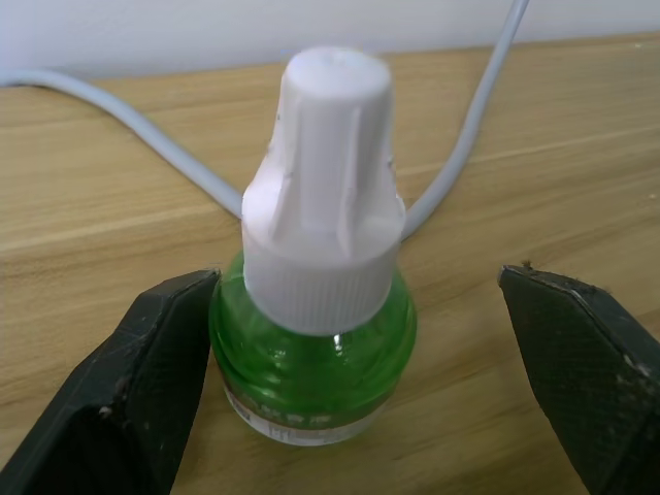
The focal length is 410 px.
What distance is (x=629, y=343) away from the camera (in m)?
0.061

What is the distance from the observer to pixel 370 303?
0.069 m

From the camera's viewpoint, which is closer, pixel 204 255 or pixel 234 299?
pixel 234 299

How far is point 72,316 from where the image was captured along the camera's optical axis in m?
0.115

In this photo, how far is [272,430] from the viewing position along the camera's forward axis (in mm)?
85

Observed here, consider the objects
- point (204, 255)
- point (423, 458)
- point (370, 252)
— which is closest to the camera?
point (370, 252)

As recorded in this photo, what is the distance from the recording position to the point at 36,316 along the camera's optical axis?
0.114 metres

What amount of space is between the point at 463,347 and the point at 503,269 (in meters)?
0.028

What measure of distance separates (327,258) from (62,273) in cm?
10.3

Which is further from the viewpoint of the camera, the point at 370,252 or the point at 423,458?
the point at 423,458

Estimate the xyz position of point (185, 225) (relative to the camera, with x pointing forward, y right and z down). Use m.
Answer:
(0.141, -0.049, -0.007)

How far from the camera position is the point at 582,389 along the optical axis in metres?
0.069

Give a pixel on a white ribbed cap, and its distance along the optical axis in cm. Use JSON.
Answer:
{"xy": [323, 196], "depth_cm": 5.7}

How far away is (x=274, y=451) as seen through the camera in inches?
3.64

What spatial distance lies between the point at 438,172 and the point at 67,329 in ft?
0.470

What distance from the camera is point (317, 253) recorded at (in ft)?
0.201

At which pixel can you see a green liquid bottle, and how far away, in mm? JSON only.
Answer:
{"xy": [312, 351], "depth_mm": 76}

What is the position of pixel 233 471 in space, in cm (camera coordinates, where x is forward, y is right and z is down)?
(8.9, -2.1, 5.0)

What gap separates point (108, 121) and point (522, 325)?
17.7 centimetres
